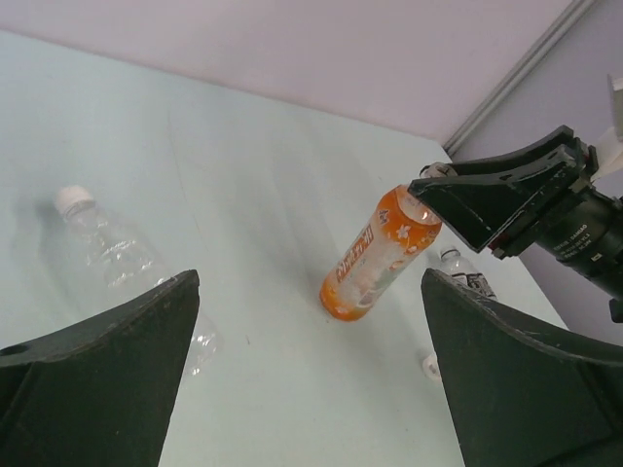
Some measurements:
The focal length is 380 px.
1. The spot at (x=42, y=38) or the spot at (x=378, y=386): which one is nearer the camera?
That's the spot at (x=378, y=386).
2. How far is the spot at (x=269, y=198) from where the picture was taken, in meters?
Its depth is about 0.54 m.
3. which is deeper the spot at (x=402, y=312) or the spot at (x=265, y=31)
The spot at (x=265, y=31) is more distant.
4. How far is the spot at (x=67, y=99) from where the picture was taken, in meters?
Close to 0.48 m.
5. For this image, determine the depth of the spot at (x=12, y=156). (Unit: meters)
Looks like 0.39 m.
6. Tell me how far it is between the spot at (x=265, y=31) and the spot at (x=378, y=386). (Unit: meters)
Just about 0.55 m.
